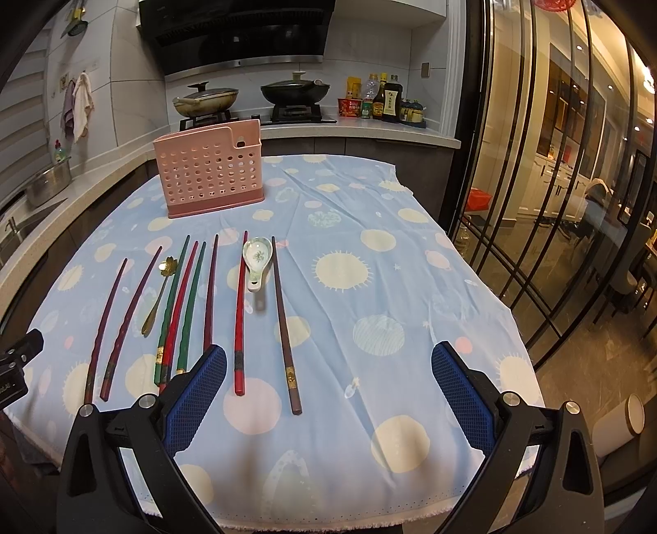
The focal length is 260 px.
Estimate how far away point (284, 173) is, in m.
0.55
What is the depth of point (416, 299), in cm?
26.7
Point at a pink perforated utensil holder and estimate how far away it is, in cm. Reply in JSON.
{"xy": [209, 170], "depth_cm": 36.4}
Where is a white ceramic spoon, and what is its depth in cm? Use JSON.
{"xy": [257, 263], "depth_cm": 29.7}
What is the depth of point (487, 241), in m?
0.98
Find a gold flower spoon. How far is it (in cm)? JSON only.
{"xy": [168, 267], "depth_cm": 27.7}
